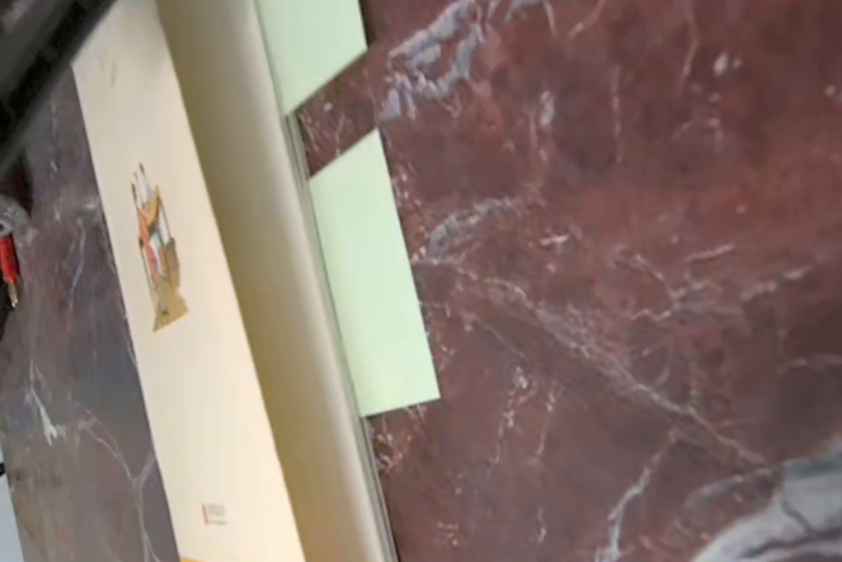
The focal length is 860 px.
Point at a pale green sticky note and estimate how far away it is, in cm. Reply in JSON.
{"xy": [379, 310], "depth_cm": 18.2}
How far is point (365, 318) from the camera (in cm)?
18.7
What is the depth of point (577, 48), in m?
0.12
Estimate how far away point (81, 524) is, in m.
0.47
